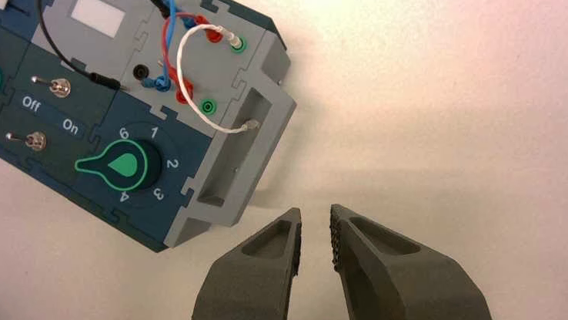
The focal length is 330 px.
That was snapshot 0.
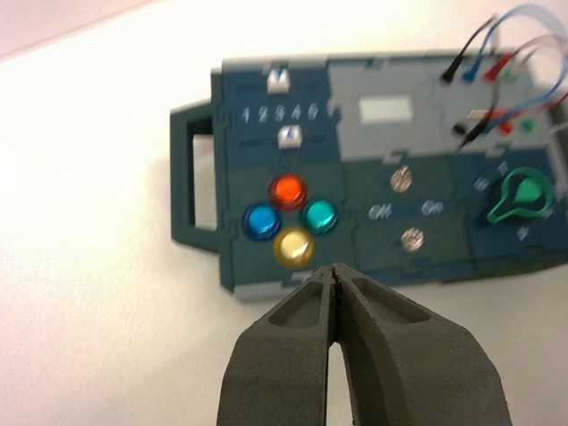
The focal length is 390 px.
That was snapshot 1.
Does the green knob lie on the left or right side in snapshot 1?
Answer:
Right
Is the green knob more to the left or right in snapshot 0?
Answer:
Left
